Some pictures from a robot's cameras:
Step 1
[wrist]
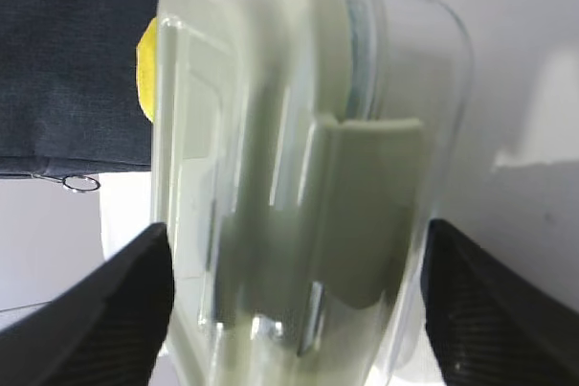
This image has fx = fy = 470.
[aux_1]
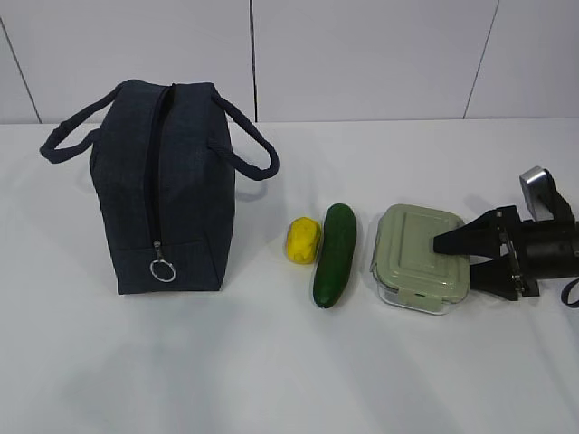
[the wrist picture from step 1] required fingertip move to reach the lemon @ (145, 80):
Left 8cm / up 0cm / forward 15cm.
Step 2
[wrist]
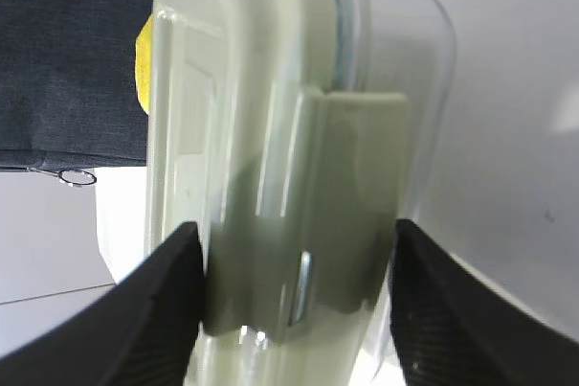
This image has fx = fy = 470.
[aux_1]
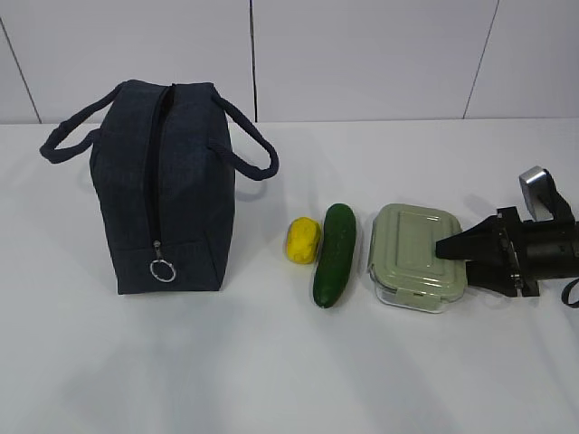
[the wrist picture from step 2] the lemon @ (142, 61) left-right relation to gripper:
Left.
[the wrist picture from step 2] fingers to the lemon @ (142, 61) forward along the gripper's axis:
16cm.
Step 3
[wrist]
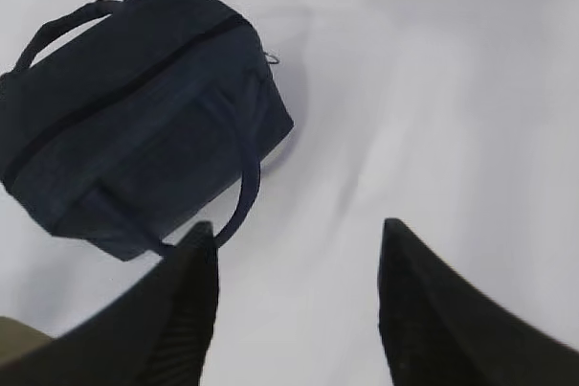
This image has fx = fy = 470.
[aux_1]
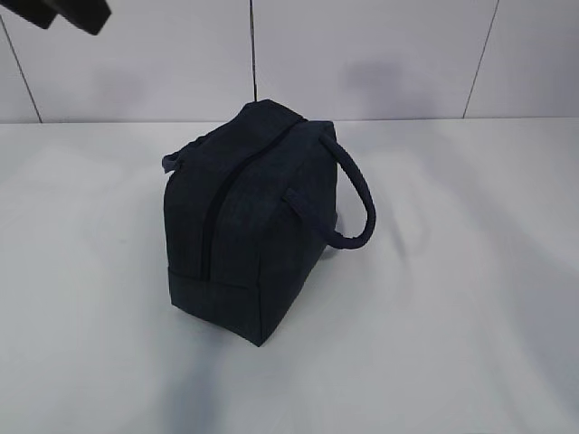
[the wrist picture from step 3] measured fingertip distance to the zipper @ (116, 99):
27cm.
